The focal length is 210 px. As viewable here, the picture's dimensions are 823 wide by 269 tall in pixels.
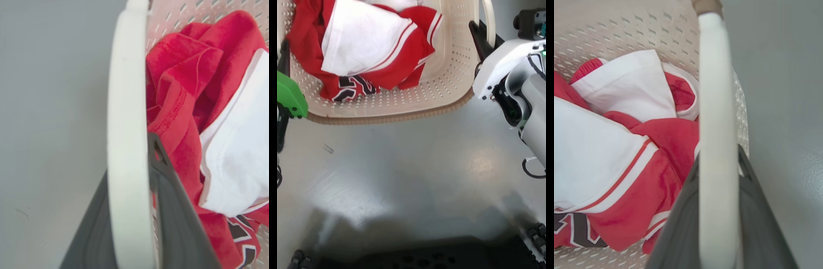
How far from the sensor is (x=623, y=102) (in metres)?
0.213

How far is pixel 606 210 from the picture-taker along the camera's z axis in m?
0.199

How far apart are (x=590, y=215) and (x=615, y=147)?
72mm

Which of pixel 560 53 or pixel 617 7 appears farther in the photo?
pixel 560 53

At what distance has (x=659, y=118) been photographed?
0.200 m

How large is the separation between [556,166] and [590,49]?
4.50 inches

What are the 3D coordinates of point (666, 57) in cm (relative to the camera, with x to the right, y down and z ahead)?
(-1.9, -7.2, 19.9)

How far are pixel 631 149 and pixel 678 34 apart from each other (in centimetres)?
10.4

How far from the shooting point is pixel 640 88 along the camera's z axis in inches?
7.90

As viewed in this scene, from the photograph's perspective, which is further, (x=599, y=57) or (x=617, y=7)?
(x=599, y=57)

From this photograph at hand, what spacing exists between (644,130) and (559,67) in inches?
4.70

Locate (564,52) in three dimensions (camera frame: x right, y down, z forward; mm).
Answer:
(-121, -80, 219)

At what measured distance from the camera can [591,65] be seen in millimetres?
213

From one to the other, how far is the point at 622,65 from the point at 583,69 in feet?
0.164

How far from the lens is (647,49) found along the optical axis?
0.648 feet

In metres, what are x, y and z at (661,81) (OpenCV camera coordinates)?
(-0.024, -0.049, 0.198)

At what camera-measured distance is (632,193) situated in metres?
0.195

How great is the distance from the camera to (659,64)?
193 mm

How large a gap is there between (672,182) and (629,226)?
2.17 inches

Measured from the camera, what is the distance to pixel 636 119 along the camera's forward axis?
211 millimetres
